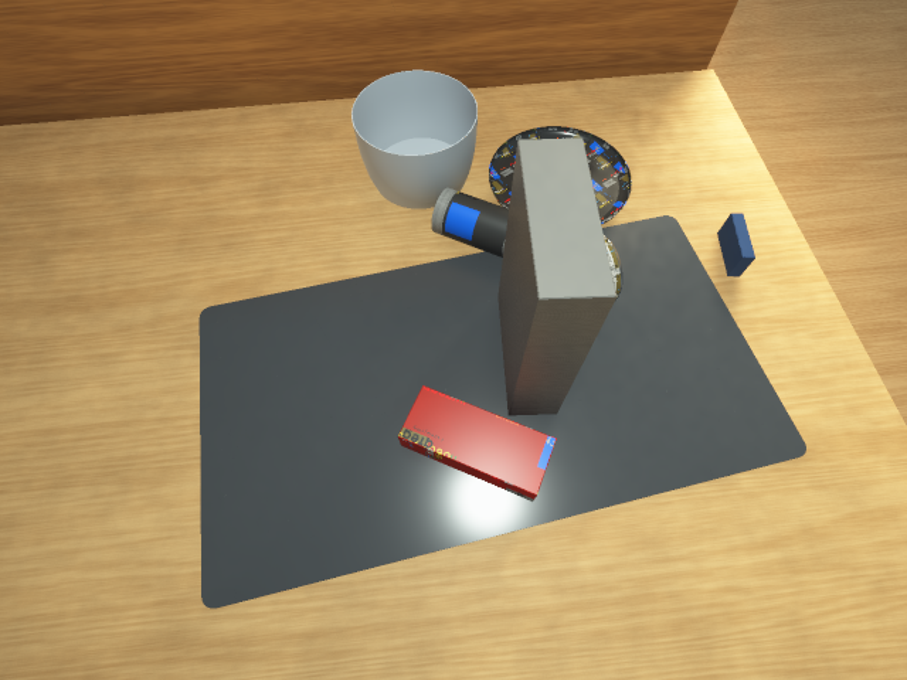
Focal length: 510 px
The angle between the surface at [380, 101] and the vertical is 2°.
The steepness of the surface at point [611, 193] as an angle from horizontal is 1°.
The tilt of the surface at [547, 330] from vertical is 0°.
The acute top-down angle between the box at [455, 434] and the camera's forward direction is 66°.
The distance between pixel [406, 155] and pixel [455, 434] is 0.330 meters.
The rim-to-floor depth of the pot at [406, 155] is 0.099 meters.
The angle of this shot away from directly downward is 28°.
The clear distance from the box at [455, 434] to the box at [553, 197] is 0.015 meters.
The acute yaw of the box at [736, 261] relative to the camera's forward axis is 4°.
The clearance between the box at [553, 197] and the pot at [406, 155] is 0.155 meters.
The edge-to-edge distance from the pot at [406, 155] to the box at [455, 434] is 0.266 meters.
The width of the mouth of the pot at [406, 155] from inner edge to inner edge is 0.156 meters.
